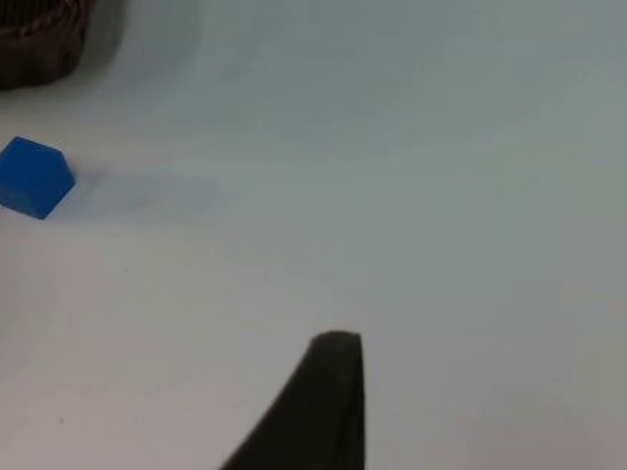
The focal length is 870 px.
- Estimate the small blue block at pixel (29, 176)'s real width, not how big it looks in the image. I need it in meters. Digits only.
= 0.038
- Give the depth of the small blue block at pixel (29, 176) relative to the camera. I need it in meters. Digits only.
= 0.463
